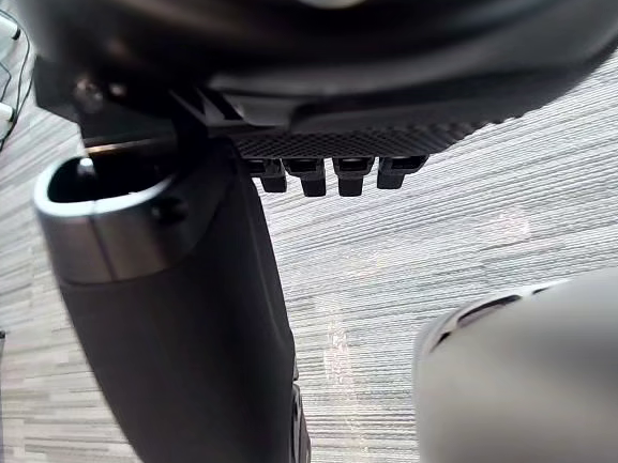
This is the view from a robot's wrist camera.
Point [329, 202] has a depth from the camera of 65 centimeters.
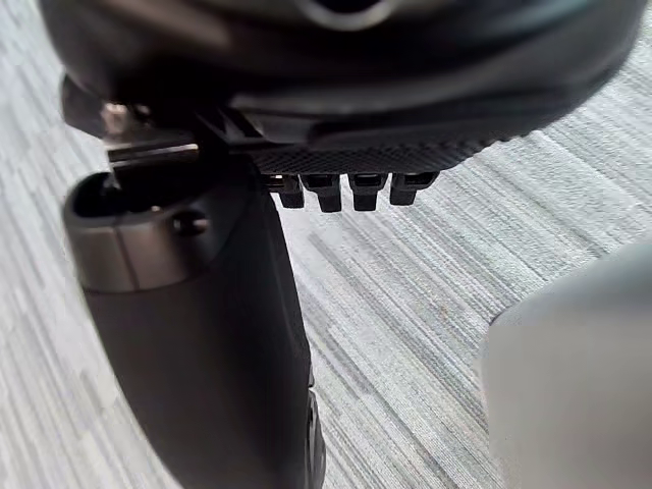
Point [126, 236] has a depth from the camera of 4 centimeters.
